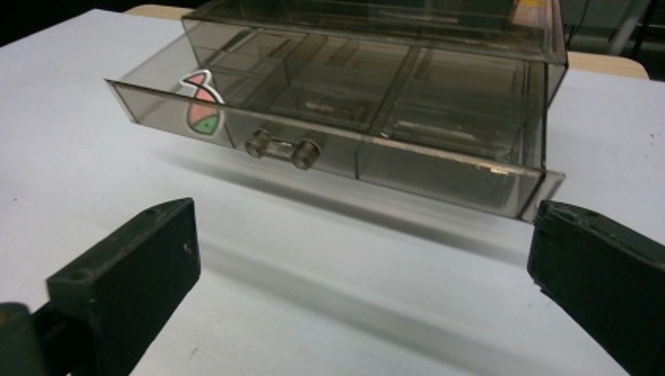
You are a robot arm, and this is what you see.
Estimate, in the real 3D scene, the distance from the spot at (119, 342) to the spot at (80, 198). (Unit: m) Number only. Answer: 0.256
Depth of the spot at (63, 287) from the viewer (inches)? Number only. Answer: 2.1
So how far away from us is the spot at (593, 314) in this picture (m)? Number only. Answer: 0.071
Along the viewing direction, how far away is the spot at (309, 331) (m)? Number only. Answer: 0.183
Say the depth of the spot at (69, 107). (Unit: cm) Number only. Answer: 35.5
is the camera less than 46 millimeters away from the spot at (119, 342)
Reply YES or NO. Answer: NO
